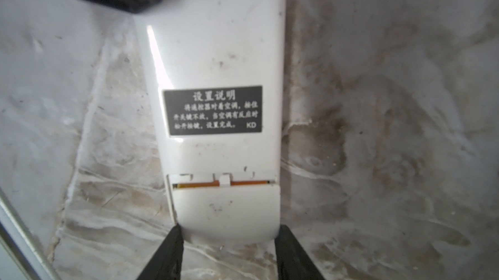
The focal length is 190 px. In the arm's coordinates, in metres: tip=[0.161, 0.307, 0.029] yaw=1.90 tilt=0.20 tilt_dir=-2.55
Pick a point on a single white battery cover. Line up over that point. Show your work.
Single white battery cover: at (227, 206)
Where the gripper would land: (227, 235)
Error right in the picture ≈ 0.000 m
Error up in the picture ≈ 0.020 m
Picture right, in the arm's axes = (cos(yaw), sin(yaw)) = (cos(1.90), sin(1.90)) = (-0.323, 0.946)
Picture up, in the arm's axes = (-sin(yaw), cos(yaw)) = (-0.946, -0.323)
Move = error right · picture right + error up · picture up = 0.000 · (-0.323, 0.946) + 0.020 · (-0.946, -0.323) = (-0.019, -0.006) m
Target = tip + move = (0.161, 0.307) + (-0.019, -0.006) = (0.142, 0.301) m
Distance to move = √((-0.019)² + (-0.006)²) = 0.01992 m
Lined up to begin with (within 0.02 m)? 0.01992 < 0.02, so yes
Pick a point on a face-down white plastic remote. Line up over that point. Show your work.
Face-down white plastic remote: at (218, 50)
Where the gripper would land: (227, 235)
Error right in the picture ≈ -0.002 m
Error up in the picture ≈ 0.082 m
Picture right, in the arm's axes = (cos(yaw), sin(yaw)) = (cos(1.90), sin(1.90)) = (-0.323, 0.946)
Picture up, in the arm's axes = (-sin(yaw), cos(yaw)) = (-0.946, -0.323)
Move = error right · picture right + error up · picture up = -0.002 · (-0.323, 0.946) + 0.082 · (-0.946, -0.323) = (-0.077, -0.028) m
Target = tip + move = (0.161, 0.307) + (-0.077, -0.028) = (0.084, 0.279) m
Distance to move = √((-0.077)² + (-0.028)²) = 0.082 m
Lined up to begin with (within 0.02 m)? 0.082 ≥ 0.02, so no
